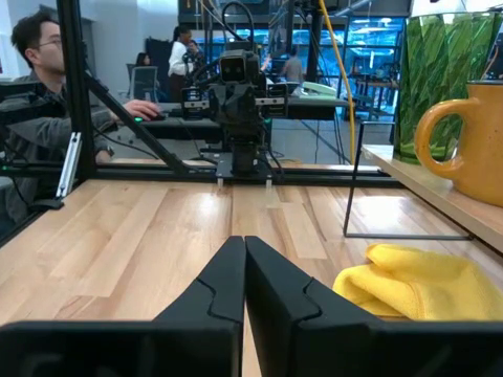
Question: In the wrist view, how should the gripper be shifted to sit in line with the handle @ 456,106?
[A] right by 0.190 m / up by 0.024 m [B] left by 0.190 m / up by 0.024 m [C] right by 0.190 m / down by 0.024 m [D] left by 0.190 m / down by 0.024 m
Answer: [A] right by 0.190 m / up by 0.024 m

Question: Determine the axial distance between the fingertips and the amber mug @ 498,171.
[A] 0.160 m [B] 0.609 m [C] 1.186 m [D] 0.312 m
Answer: [A] 0.160 m

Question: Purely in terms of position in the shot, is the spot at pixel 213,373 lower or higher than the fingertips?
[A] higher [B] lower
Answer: [B] lower

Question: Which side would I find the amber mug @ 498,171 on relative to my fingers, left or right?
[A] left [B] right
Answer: [B] right

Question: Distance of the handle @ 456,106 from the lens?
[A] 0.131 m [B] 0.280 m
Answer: [B] 0.280 m

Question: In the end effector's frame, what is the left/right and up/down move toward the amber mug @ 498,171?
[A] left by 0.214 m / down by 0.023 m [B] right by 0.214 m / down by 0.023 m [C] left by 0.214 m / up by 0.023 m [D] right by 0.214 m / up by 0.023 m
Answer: [B] right by 0.214 m / down by 0.023 m

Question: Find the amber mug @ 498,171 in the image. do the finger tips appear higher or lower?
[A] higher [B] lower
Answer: [B] lower

